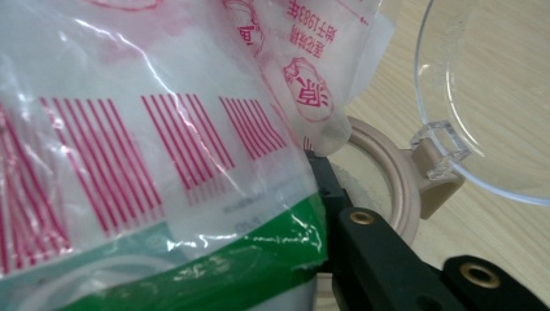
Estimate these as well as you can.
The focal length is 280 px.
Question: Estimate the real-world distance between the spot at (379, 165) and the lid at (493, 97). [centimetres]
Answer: 21.1 centimetres

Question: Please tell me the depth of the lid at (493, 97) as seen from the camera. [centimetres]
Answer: 24.5 centimetres

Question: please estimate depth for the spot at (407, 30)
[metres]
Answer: 0.301 metres

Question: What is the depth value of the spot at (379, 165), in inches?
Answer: 4.3 inches

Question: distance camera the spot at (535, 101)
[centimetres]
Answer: 24.0 centimetres

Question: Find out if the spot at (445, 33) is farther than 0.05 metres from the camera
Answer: yes

